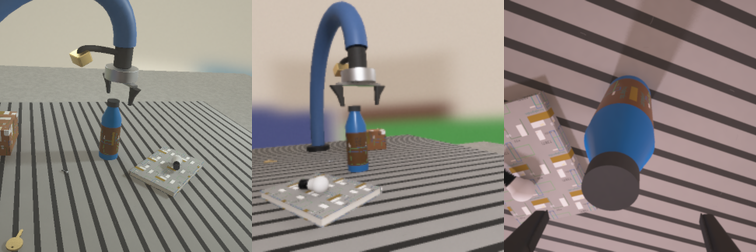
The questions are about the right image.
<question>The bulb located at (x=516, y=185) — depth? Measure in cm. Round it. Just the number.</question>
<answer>28</answer>
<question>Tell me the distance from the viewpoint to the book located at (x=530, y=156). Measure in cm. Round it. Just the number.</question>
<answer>28</answer>
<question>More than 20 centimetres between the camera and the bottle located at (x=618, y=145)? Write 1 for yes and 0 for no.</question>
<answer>0</answer>
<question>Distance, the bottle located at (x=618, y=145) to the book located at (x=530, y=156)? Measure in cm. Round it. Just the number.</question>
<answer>20</answer>
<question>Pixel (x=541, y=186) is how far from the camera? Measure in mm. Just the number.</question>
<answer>302</answer>
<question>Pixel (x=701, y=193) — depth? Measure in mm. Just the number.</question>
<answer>308</answer>
